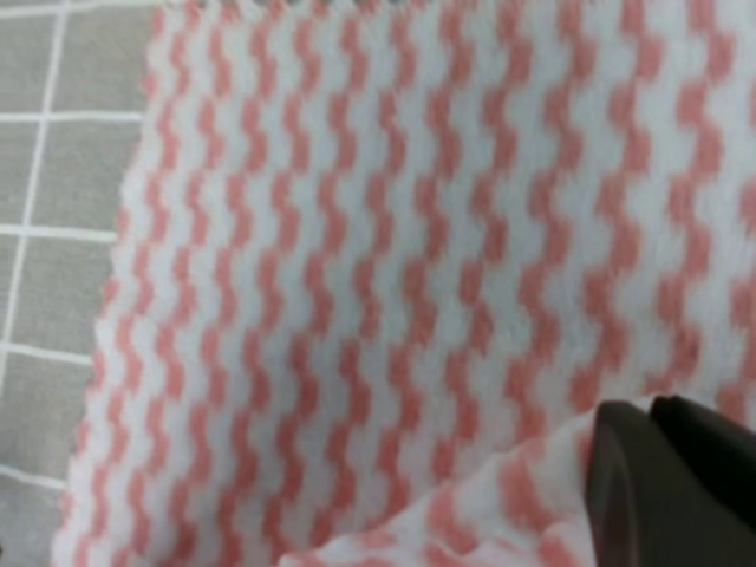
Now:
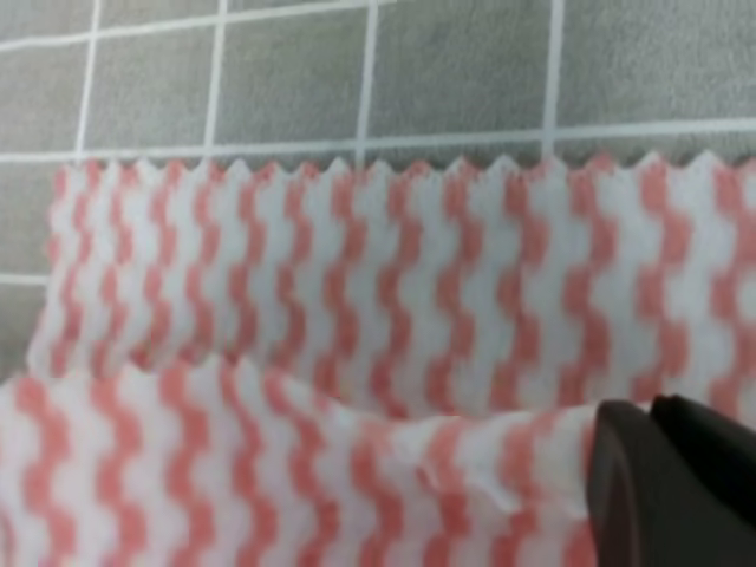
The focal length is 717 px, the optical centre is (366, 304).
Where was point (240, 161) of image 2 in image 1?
out of view
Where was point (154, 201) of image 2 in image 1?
[254, 35]
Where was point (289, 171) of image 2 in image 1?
[395, 3]
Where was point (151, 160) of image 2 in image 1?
out of view
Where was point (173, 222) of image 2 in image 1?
[273, 57]
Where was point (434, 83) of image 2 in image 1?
out of view
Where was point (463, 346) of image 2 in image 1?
[571, 161]
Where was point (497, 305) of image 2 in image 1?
[609, 119]
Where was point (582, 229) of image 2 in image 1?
[699, 43]
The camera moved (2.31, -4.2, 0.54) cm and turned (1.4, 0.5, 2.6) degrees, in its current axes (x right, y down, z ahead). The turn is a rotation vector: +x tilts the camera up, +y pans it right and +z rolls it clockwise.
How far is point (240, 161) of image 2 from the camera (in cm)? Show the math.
Match in image 1: out of view, so can't triangulate
Estimated depth ≈ 19.8 cm
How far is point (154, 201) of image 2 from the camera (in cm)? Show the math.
Match in image 1: (254, 35)
Lens distortion: small
With the camera's turn undone = (254, 35) rotated by (-1.4, -0.5, -2.6) degrees = (237, 60)
Shift in y = 60 − 201 = -141 px
Pixels from centre = 60 − 304 = -244 px
Depth = (focal length × move down − pixels from centre × move ahead) / shift = (717 × (-4.2) − (-244) × 0.54) / (-141) = (-3011.4 − (-131.76)) / (-141) = -2879.64 / (-141) = 20.4 cm
